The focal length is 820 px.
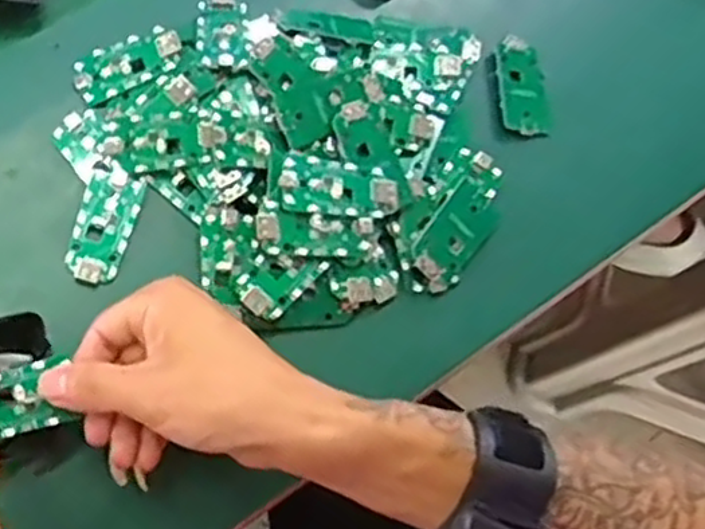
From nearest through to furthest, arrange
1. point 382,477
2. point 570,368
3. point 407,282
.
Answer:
point 382,477 → point 407,282 → point 570,368

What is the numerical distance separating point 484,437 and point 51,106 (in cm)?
28.6

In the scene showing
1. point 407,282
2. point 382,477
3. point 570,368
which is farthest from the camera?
point 570,368

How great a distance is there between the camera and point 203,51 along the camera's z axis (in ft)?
1.529

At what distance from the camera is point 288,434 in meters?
0.360

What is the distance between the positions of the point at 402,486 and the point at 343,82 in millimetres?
225

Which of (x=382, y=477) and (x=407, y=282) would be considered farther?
(x=407, y=282)

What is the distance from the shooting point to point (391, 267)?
0.488 meters

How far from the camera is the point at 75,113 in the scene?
450mm

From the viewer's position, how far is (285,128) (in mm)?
468

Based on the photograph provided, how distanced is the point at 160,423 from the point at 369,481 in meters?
0.096

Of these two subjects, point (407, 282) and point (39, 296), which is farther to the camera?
point (407, 282)

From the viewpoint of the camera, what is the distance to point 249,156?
45.1 centimetres

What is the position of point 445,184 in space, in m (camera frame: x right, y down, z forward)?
(0.047, -0.046, 0.508)

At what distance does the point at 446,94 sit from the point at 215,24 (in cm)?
14.1

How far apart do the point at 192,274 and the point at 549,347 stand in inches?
34.55

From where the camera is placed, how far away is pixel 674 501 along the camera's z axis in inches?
16.08

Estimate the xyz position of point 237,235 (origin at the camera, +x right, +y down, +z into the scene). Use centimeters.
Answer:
(-6.4, -1.6, 45.2)

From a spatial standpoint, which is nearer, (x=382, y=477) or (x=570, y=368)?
(x=382, y=477)

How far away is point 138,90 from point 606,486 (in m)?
0.301

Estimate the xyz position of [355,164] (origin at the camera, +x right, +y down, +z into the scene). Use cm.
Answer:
(-0.2, -5.5, 47.1)

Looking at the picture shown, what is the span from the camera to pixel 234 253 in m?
0.451

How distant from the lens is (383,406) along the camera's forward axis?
0.381m
